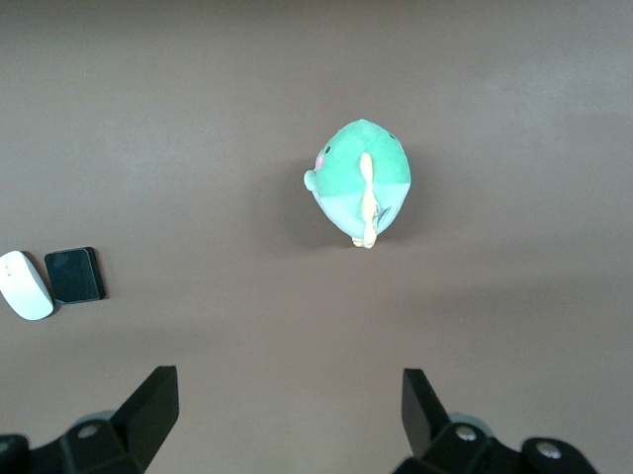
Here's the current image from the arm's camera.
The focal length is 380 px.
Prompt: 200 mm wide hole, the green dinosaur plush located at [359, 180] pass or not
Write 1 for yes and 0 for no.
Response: 1

